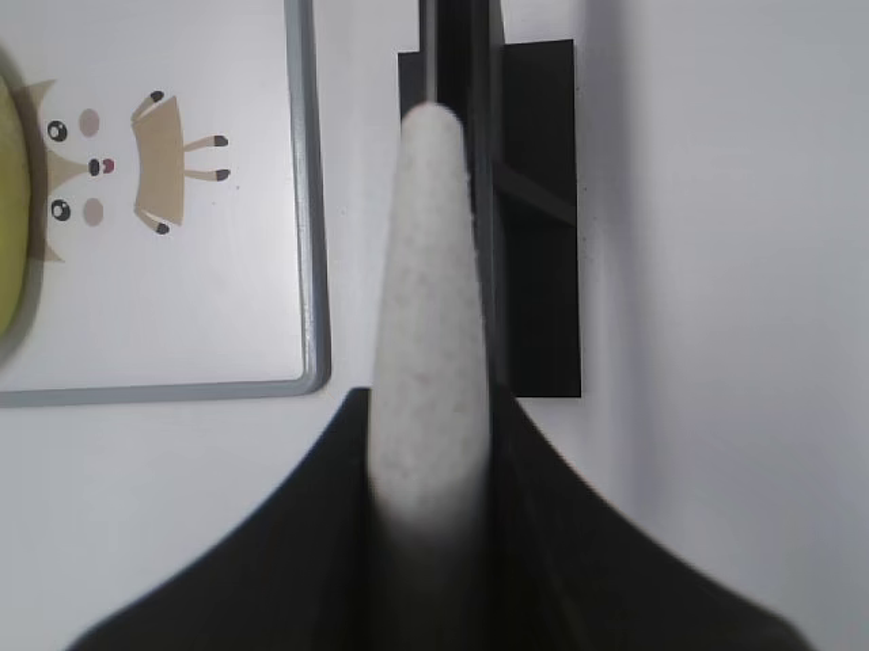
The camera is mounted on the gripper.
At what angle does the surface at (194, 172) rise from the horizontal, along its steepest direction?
About 0°.

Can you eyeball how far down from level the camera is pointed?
About 81°.

